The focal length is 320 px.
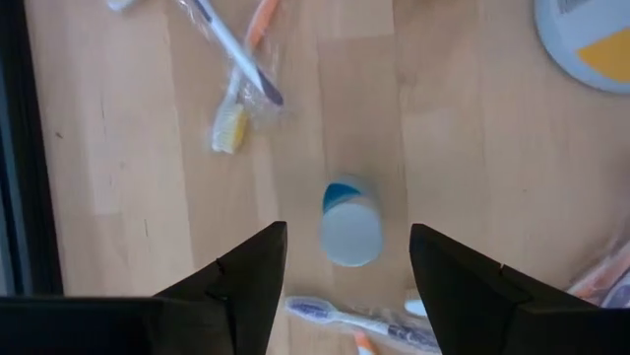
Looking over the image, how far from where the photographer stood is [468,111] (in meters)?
0.184

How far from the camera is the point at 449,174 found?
0.615 feet

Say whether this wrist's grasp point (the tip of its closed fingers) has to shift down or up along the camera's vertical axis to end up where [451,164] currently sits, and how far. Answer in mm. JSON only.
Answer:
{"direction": "up", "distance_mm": 29}

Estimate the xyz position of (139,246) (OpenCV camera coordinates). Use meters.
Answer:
(-0.119, 0.043, 0.211)

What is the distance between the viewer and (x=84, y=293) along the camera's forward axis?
0.217m

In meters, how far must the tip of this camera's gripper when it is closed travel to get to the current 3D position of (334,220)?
0.008

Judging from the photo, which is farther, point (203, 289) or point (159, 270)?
point (159, 270)

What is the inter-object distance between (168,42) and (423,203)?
18.8cm

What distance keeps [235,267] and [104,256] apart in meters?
0.193

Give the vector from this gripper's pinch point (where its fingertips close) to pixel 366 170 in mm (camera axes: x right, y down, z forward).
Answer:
(19, -25, 83)

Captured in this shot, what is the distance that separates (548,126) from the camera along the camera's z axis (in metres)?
0.180

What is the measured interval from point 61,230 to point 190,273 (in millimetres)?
96

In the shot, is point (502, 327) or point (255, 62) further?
point (255, 62)

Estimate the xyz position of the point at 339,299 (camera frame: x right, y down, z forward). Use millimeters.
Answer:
(13, 74, 198)

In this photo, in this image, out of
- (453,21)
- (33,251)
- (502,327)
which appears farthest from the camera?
(33,251)

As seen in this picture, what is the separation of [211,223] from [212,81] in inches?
3.54

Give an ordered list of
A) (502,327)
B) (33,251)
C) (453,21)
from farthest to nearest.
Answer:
(33,251), (453,21), (502,327)

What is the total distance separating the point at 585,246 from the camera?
18.1 centimetres

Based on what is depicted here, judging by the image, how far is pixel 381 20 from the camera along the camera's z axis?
18.7 centimetres

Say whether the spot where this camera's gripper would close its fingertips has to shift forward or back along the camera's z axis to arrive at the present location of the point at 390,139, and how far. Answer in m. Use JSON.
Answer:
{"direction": "forward", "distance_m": 0.080}

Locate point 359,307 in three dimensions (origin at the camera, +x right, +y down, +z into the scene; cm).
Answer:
(2.6, 7.8, 19.7)

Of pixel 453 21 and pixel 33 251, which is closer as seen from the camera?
pixel 453 21

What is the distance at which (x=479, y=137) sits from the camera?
0.184 meters

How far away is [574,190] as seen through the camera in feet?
0.591

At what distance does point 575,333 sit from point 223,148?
0.180 m

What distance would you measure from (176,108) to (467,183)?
7.28 inches

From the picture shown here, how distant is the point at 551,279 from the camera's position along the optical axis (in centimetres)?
18.4
